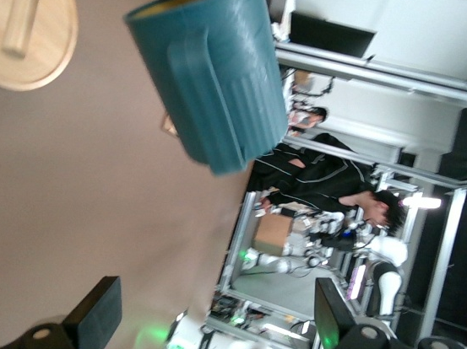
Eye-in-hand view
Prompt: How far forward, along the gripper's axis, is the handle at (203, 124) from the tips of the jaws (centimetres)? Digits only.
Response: 1.7

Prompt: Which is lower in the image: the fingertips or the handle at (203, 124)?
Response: The fingertips.

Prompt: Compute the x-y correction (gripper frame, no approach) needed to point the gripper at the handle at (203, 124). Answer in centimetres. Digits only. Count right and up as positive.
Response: -1.0, 8.0

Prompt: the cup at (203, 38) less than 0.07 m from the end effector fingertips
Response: No.

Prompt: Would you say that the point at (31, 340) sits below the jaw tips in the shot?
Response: Yes.

